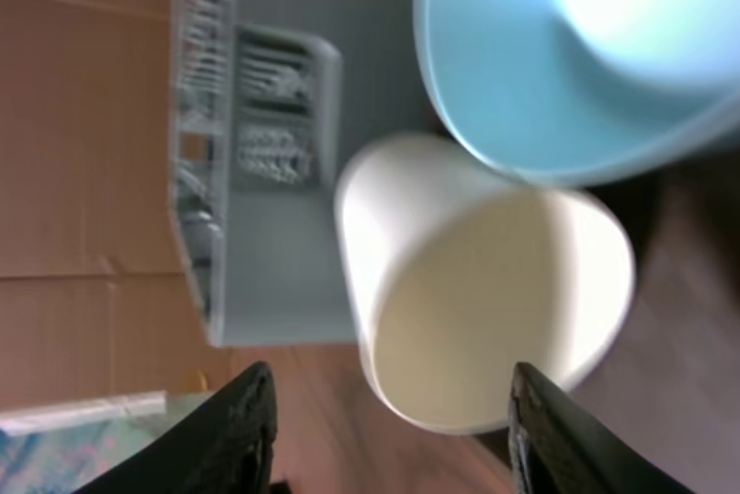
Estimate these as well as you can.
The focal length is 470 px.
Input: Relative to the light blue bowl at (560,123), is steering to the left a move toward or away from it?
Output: Away from
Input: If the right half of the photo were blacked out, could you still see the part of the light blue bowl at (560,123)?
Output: No
